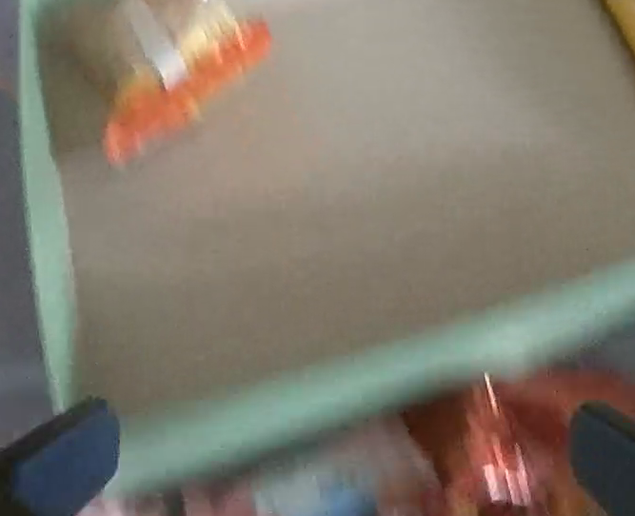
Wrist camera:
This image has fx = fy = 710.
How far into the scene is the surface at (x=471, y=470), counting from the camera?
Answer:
7.6 inches
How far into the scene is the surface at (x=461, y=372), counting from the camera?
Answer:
8.6 inches
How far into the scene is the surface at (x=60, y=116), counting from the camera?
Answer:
12.4 inches
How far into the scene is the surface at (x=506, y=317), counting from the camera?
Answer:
7.8 inches
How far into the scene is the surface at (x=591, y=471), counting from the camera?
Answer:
4.7 inches
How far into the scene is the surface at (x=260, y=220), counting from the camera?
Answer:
11.1 inches
